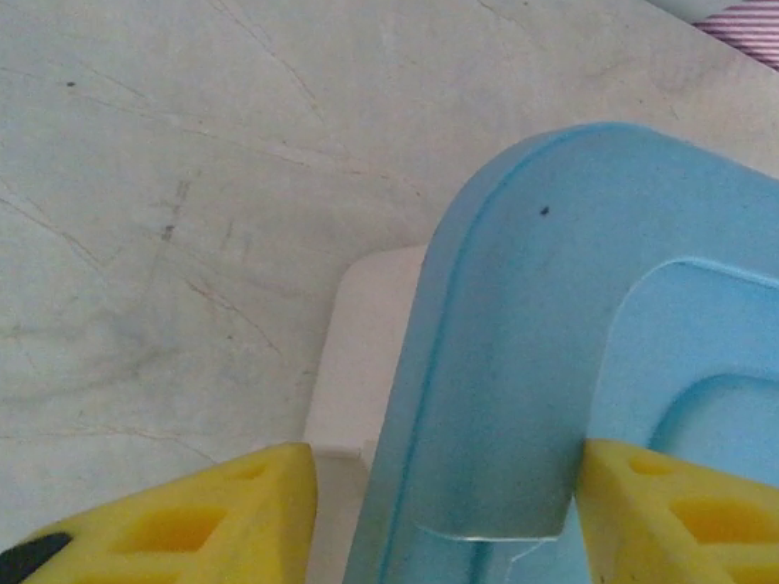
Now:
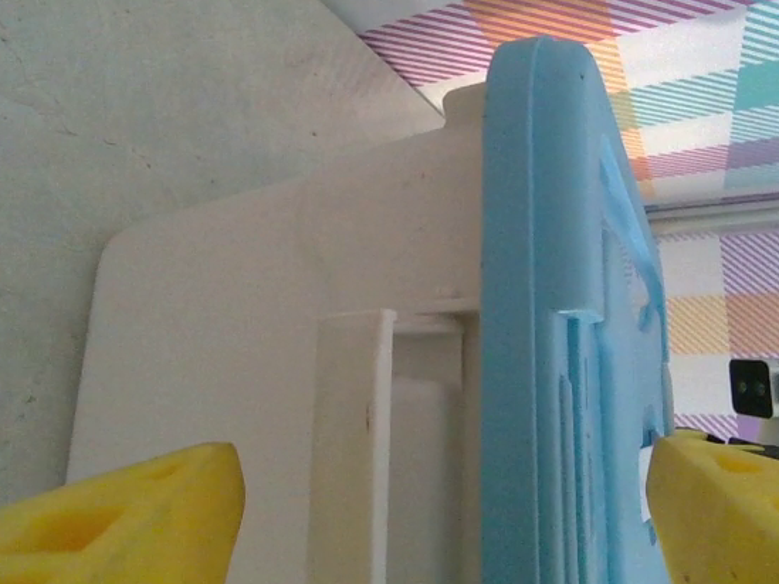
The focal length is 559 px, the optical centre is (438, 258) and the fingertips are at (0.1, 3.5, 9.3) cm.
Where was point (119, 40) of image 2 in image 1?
[404, 88]
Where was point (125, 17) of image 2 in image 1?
[410, 67]
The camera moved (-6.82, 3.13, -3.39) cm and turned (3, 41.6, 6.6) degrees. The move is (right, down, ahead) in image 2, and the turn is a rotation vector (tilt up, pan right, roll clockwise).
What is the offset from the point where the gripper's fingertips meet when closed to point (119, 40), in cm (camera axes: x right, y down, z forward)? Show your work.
In image 1: (404, 88)
Lens distortion: small
Corrected for the turn = (404, 88) rotated by (-3, -41.6, -6.6) degrees = (-147, 93)
Disparity in x = -147 − 119 = -266 px
Pixels from centre = -147 − 438 = -585 px
Depth = (focal length × move right − pixels from centre × move ahead) ÷ disparity = (559 × (-6.82) − (-585) × (-3.39)) ÷ (-266) = (-3812.38 − 1983.15) ÷ (-266) = -5795.53 ÷ (-266) = 21.8 cm
Right of the camera ≈ -12.6 cm
Down from the camera ≈ -8.6 cm
Offset = (right, down, depth) − fingertips = (-12.6, -8.6, 21.8) − (0.1, 3.5, 9.3) = (-12.7, -12.1, 12.5) cm
Between the fingers? no
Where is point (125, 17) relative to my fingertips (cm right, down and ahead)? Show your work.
In image 1: (410, 67)
Lens distortion: small
Corrected for the turn = (410, 67) rotated by (-3, -41.6, -6.6) degrees = (-138, 65)
Disparity in x = -138 − 125 = -263 px
Pixels from centre = -138 − 438 = -576 px
Depth = (focal length × move right − pixels from centre × move ahead) ÷ disparity = (559 × (-6.82) − (-576) × (-3.39)) ÷ (-263) = (-3812.38 − 1952.64) ÷ (-263) = -5765.02 ÷ (-263) = 21.9 cm
Right of the camera ≈ -12.4 cm
Down from the camera ≈ -9.6 cm
Offset = (right, down, depth) − fingertips = (-12.4, -9.6, 21.9) − (0.1, 3.5, 9.3) = (-12.5, -13.1, 12.6) cm
Between the fingers? no
